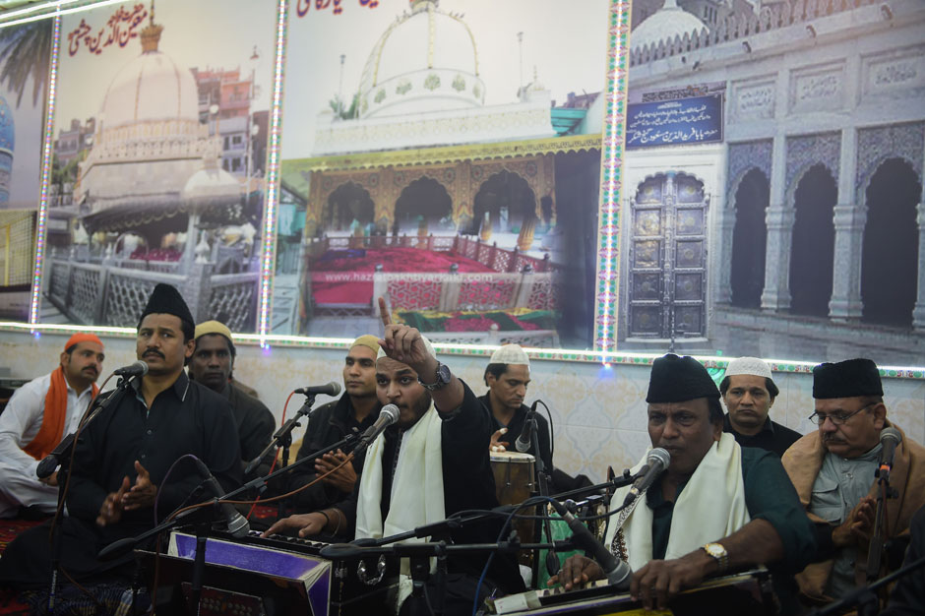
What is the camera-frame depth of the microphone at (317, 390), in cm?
347.3
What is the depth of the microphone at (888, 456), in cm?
260.0
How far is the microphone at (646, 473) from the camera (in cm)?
209.6
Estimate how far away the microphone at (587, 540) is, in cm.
179.1
